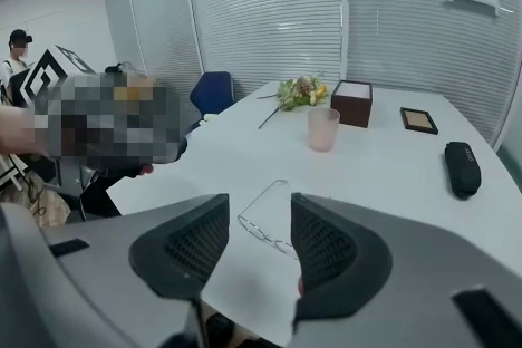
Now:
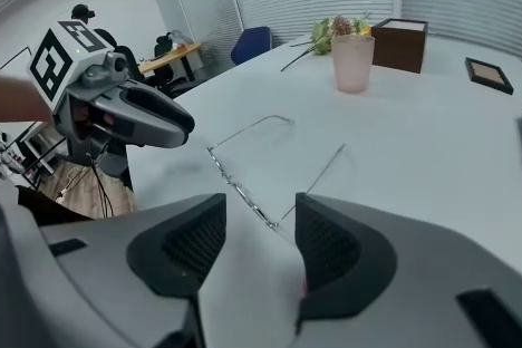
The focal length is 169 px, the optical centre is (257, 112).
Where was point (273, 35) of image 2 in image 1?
[233, 79]
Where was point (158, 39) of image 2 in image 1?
[107, 69]
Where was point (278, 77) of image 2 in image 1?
[257, 134]
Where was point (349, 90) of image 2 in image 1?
[320, 149]
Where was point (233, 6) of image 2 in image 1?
[194, 45]
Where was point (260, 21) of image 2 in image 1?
[218, 63]
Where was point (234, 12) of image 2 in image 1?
[194, 52]
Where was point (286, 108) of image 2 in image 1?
[276, 168]
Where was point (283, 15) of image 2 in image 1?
[244, 62]
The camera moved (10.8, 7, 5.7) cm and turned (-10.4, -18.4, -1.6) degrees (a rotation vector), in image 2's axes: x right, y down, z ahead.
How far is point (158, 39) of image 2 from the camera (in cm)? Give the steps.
In image 1: (107, 69)
Lens distortion: too large to triangulate
Estimated depth: about 251.7 cm
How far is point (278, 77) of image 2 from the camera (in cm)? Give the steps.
In image 1: (257, 134)
Lens distortion: small
With the camera's turn undone = (257, 134) rotated by (10.4, 18.4, 1.6) degrees = (313, 104)
Disparity in x = 313 - 278 = 35 px
Pixels from centre = 313 - 257 = 56 px
Depth = (focal length * move right - pixels from centre * move ahead) / disparity = (169 * 10.8 - 56 * 5.7) / 35 = (1825.2 - 319.2) / 35 = 1506 / 35 = 43.0 cm
